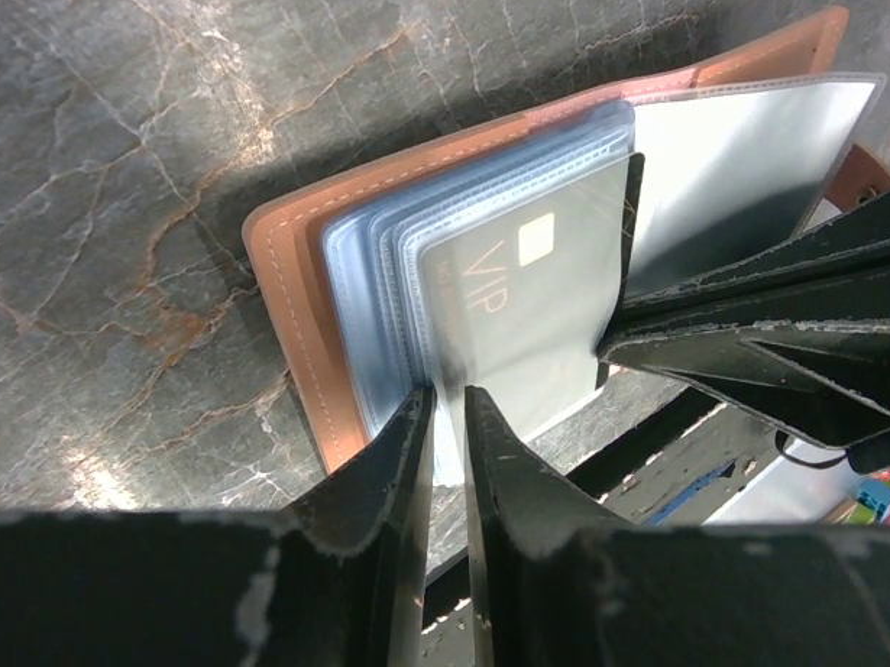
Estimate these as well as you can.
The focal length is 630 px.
Estimate how far from the lens the thin dark grey credit card @ (511, 306) is. Roughly is fine. Roughly 141 mm.
The thin dark grey credit card @ (511, 306): left or right of the hand? Right.
